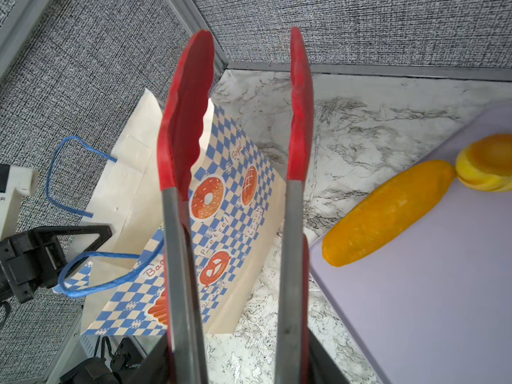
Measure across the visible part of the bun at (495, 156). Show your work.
True size ≈ 7.4 cm
Opposite edges: (495, 134), (495, 192)
Size in the image = 192 − 134 = 58 px
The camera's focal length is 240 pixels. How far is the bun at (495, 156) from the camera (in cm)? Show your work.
Depth = focal length × true size ÷ size in the image = 240 × 7.4 ÷ 58 = 30.6 cm
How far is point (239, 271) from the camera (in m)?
0.375
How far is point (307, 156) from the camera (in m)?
0.090
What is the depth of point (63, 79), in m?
0.510
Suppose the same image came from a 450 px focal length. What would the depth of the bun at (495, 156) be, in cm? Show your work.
Depth = focal length × true size ÷ size in the image = 450 × 7.4 ÷ 58 = 57.4 cm
